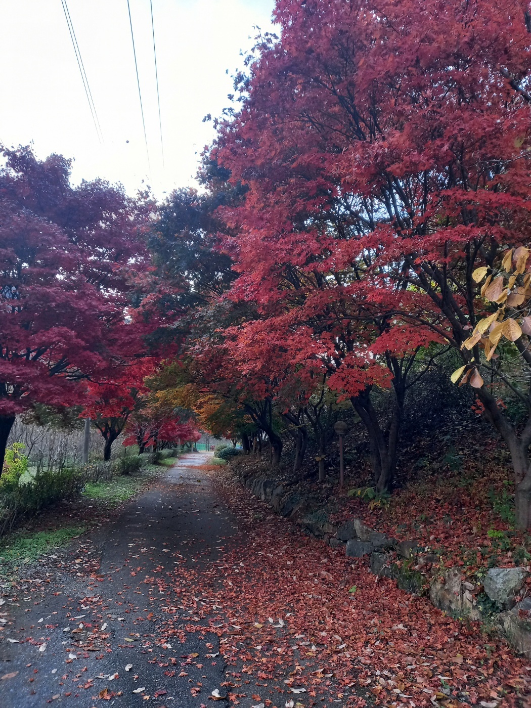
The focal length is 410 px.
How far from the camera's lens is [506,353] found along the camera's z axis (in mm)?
7805

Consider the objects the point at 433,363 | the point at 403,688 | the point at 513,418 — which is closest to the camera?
the point at 403,688

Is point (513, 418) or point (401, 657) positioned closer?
point (401, 657)

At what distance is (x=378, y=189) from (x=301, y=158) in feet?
3.92

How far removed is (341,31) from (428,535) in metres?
6.92

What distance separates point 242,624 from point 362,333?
518 centimetres

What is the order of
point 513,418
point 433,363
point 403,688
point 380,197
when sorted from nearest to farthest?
point 403,688
point 380,197
point 513,418
point 433,363

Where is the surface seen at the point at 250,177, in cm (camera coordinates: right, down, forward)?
(-25, -288, 665)

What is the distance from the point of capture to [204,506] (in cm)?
1290

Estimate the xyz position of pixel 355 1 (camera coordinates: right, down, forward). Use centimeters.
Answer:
(112, -438, 505)

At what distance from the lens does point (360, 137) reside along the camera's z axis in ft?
19.0

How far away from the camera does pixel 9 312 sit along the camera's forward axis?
7555 mm

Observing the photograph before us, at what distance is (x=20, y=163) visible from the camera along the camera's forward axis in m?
8.30

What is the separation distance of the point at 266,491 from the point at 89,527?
564 cm

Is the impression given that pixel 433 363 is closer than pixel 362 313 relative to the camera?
No

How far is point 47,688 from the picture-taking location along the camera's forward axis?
3.46 metres

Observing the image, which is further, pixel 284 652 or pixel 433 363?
pixel 433 363

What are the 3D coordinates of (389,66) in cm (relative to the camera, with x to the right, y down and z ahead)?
(147, -342, 483)

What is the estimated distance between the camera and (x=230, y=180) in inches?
264

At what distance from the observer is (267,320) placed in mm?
6547

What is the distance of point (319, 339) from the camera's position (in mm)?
6484

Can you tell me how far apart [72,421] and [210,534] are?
19.8 feet

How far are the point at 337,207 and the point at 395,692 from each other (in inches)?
260
